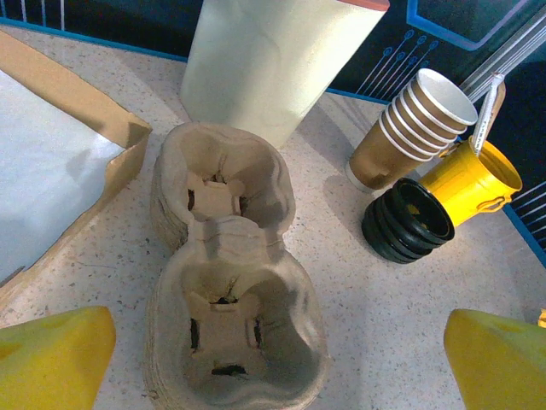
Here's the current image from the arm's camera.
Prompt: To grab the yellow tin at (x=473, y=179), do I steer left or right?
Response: right

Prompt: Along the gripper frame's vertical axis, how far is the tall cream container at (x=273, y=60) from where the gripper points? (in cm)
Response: 5.4 centimetres up

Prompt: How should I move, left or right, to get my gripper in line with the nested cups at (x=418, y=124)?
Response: right

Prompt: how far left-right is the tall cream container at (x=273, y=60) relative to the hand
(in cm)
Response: 0.5 centimetres left

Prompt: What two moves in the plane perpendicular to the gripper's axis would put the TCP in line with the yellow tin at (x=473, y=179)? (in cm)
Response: 25.7 centimetres right / 9.6 centimetres down

